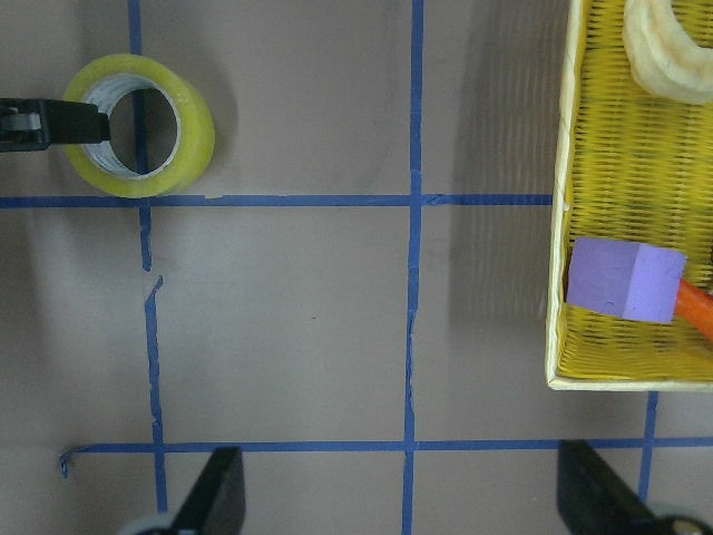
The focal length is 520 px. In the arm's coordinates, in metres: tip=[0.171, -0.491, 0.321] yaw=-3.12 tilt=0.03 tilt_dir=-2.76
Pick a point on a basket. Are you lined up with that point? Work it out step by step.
Basket: at (635, 151)
Where the gripper would land: (366, 299)
Offset right in the image ≈ 0.240 m
Offset up in the image ≈ 0.127 m
Image right, in the arm's axes = (cos(yaw), sin(yaw)) = (cos(-3.12), sin(-3.12)) = (-1.000, -0.022)
Image up, in the arm's axes = (-sin(yaw), cos(yaw)) = (0.022, -1.000)
Move = offset right × image right + offset up × image up = 0.240 × (-1.000, -0.022) + 0.127 × (0.022, -1.000) = (-0.237, -0.132) m
New position = tip + move = (0.171, -0.491) + (-0.237, -0.132) = (-0.066, -0.623) m
Distance to move = √((-0.237)² + (-0.132)²) = 0.271 m
Lined up (within 0.02 m)? 0.271 ≥ 0.02, so no
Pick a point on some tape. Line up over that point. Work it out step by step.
Tape: at (117, 75)
Where the gripper would land: (366, 299)
Offset right in the image ≈ -0.190 m
Offset up in the image ≈ 0.189 m
Image right, in the arm's axes = (cos(yaw), sin(yaw)) = (cos(-3.12), sin(-3.12)) = (-1.000, -0.022)
Image up, in the arm's axes = (-sin(yaw), cos(yaw)) = (0.022, -1.000)
Move = offset right × image right + offset up × image up = -0.190 × (-1.000, -0.022) + 0.189 × (0.022, -1.000) = (0.194, -0.185) m
New position = tip + move = (0.171, -0.491) + (0.194, -0.185) = (0.365, -0.676) m
Distance to move = √(0.194² + (-0.185)²) = 0.268 m
Lined up already (within 0.02 m)? 0.268 ≥ 0.02, so no
